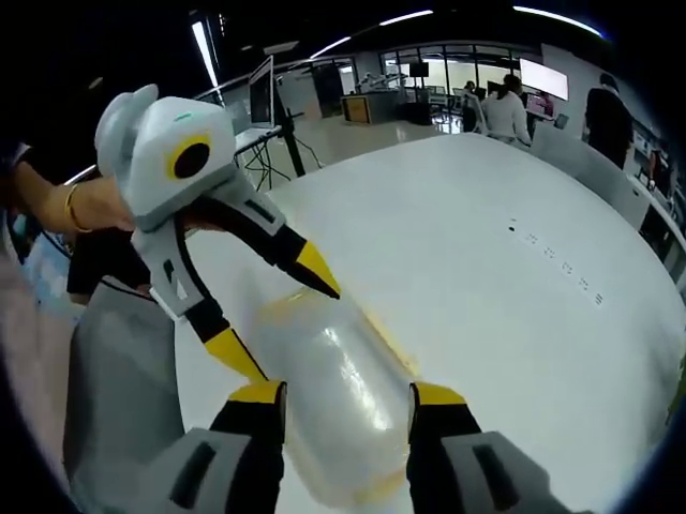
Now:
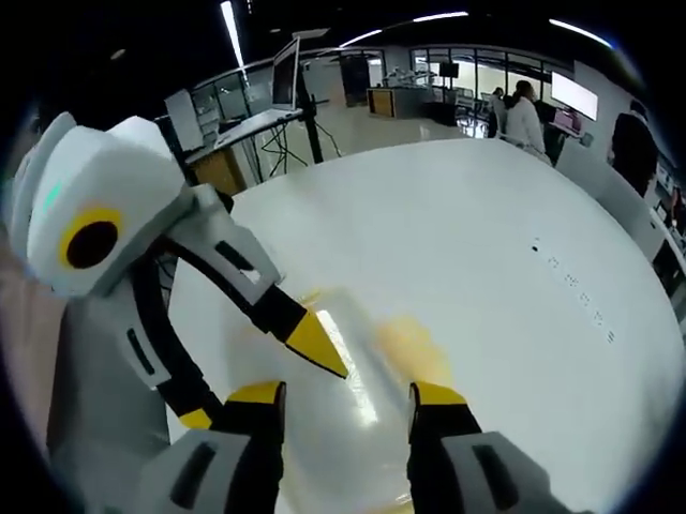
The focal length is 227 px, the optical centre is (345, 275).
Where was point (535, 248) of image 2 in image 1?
[512, 229]
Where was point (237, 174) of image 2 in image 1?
hidden
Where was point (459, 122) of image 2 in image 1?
[434, 120]
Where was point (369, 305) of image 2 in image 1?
[364, 302]
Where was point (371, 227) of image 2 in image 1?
[358, 231]
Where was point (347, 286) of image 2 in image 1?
[342, 287]
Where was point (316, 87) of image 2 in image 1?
[291, 100]
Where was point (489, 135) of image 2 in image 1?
[465, 129]
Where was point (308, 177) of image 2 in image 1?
[293, 189]
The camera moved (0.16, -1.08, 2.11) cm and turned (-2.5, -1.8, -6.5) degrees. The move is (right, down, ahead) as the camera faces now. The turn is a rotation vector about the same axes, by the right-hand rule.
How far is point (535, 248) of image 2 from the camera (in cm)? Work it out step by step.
In image 1: (512, 229)
Lens distortion: too large to triangulate
Estimated depth ≈ 27.5 cm
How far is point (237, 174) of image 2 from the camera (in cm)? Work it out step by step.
In image 1: hidden, so can't triangulate
Estimated depth ≈ 169.7 cm
